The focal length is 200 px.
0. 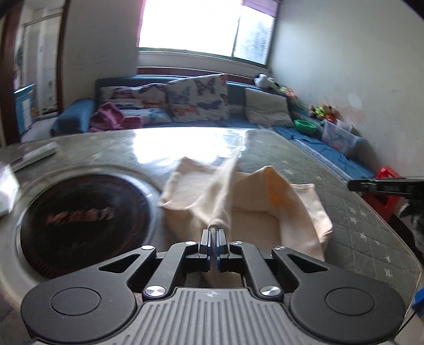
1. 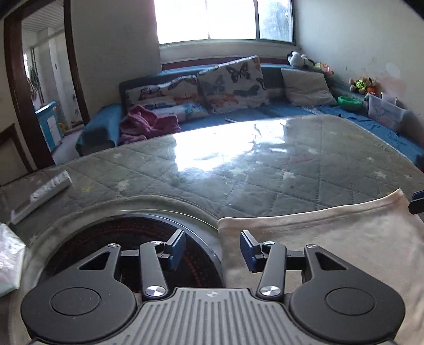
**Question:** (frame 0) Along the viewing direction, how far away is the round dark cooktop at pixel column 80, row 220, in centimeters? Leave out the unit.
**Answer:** 23.6

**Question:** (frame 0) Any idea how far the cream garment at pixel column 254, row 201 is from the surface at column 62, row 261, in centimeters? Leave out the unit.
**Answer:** 27.1

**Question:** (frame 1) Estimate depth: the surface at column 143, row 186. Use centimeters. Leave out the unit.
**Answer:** 26.9

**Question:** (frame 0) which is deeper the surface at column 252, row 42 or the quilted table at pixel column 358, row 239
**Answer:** surface at column 252, row 42

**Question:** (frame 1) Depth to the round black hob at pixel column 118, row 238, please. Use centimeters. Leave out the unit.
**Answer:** 19.8

